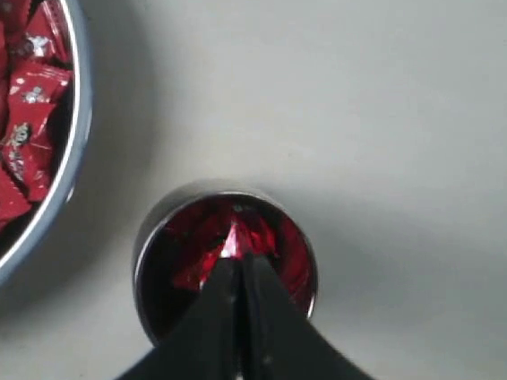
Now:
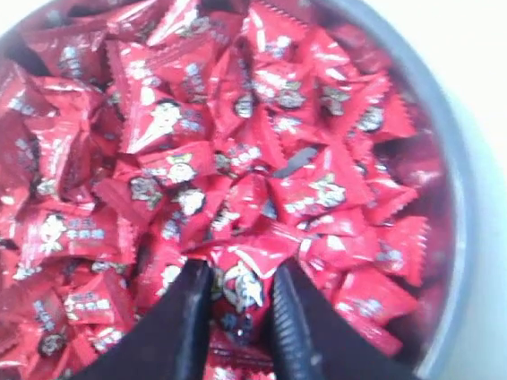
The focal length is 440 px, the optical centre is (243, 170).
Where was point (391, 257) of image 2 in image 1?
[34, 45]
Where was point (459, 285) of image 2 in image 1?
[73, 35]
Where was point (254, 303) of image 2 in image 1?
moved
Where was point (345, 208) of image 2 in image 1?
out of view
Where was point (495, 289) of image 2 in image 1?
[158, 58]
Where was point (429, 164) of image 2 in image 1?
out of view
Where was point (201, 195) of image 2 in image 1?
out of view
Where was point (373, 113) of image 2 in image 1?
out of view
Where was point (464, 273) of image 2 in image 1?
[74, 23]
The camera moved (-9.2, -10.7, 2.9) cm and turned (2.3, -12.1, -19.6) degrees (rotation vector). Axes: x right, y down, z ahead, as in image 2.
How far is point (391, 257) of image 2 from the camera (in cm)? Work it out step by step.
Same point in image 1: (34, 45)
Lens distortion: small
Without the rotation = (34, 45) rotated by (-2.3, 12.1, 19.6) degrees = (185, 28)
Parallax in y = 28 − 257 = -229 px
Pixels from centre = 28 − 170 = -142 px
Depth = (focal length × move down − pixels from centre × move ahead) / parallax = (440 × (-10.7) − (-142) × 2.9) / (-229) = (-4708 − (-411.8)) / (-229) = -4296.2 / (-229) = 18.8 cm
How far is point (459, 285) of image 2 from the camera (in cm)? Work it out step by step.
Same point in image 1: (73, 35)
Lens distortion: small
Without the rotation = (73, 35) rotated by (-2.3, 12.1, 19.6) degrees = (221, 28)
Parallax in y = 28 − 285 = -257 px
Pixels from centre = 28 − 170 = -142 px
Depth = (focal length × move down − pixels from centre × move ahead) / parallax = (440 × (-10.7) − (-142) × 2.9) / (-257) = (-4708 − (-411.8)) / (-257) = -4296.2 / (-257) = 16.7 cm
